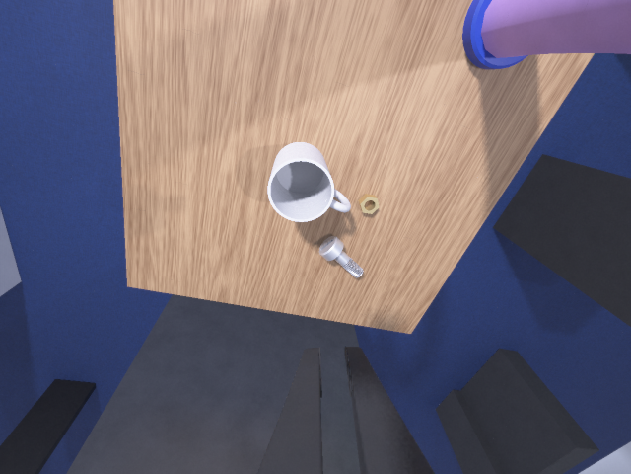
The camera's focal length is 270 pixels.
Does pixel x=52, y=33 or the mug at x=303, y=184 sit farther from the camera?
It would be pixel x=52, y=33.
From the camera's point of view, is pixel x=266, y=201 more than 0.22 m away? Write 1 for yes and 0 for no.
1
